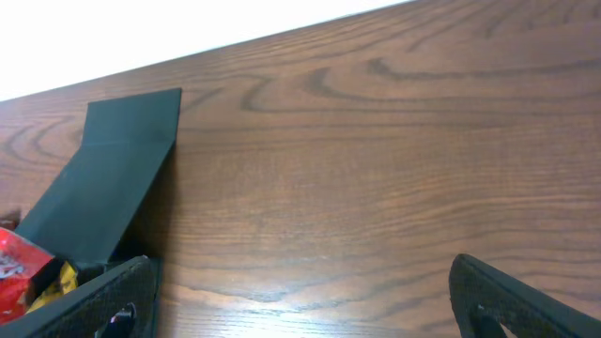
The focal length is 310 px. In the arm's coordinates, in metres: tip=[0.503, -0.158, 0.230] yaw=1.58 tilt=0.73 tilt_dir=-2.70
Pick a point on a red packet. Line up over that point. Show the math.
Red packet: pixel (23, 258)
Spot straight below the gripper: (379, 248)
Offset right in the picture: about -0.366 m
Offset up in the picture: about -0.014 m
Picture right, in the arm's axes = (cos(yaw), sin(yaw)) = (cos(1.58), sin(1.58)) = (-0.009, 1.000)
Picture up, in the arm's axes = (-sin(yaw), cos(yaw)) = (-1.000, -0.009)
Move = offset right * picture right + offset up * picture up = -0.366 * (-0.009, 1.000) + (-0.014) * (-1.000, -0.009) = (0.017, -0.366) m
Goal = tip + move = (0.503, -0.158) + (0.017, -0.366) = (0.520, -0.524) m
Distance to move = sqrt(0.017^2 + (-0.366)^2) = 0.366 m
Lined up already (within 0.02 m)? 0.366 >= 0.02, so no
